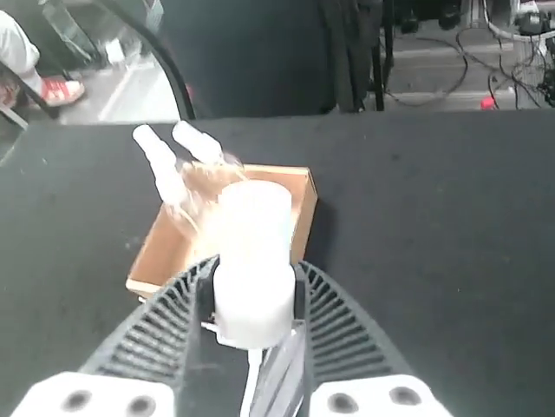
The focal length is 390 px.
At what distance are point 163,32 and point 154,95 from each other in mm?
1021

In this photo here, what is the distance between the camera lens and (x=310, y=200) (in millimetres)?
376

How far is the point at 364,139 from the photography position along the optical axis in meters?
0.416

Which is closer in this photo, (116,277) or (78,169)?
(116,277)

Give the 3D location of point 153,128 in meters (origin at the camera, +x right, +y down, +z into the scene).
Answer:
(-0.162, -0.103, 0.541)

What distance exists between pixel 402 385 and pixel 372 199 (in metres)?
0.313

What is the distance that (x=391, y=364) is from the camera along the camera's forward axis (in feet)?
0.283

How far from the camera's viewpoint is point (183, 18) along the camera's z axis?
63.4 centimetres

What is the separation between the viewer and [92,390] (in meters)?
0.076

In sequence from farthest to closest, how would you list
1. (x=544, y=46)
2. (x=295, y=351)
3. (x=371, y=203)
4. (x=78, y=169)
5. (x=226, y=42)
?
(x=544, y=46), (x=226, y=42), (x=78, y=169), (x=371, y=203), (x=295, y=351)

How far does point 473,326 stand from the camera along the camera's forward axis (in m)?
0.303

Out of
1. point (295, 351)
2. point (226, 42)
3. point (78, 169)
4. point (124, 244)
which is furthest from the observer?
point (226, 42)

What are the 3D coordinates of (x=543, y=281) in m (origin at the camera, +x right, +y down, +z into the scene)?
(0.208, 0.060, 0.303)

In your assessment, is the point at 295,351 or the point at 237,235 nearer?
the point at 237,235

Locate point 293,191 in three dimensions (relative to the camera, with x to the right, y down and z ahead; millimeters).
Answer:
(21, -12, 385)

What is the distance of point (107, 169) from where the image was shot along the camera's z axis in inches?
20.64

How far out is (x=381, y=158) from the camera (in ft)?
1.306

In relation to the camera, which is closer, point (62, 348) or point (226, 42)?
point (62, 348)

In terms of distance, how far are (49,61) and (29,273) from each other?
175.3 centimetres

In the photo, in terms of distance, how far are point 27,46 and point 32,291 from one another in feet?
5.275

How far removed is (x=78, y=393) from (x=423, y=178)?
35.3cm

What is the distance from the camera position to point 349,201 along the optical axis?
0.387m

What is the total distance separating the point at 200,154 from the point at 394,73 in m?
1.070
